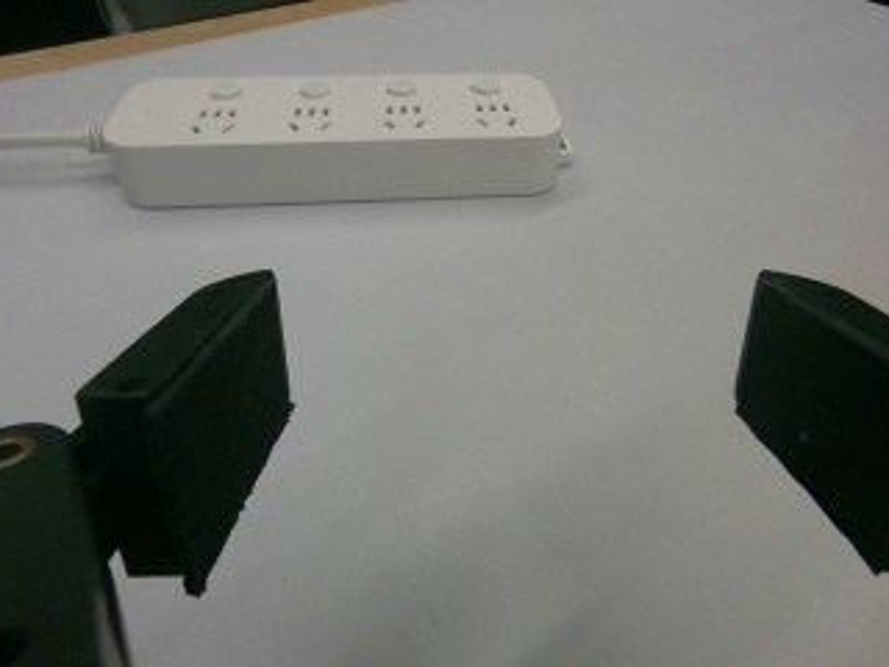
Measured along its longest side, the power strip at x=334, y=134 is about 0.198 meters.
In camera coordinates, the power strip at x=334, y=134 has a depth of 0.264 meters.
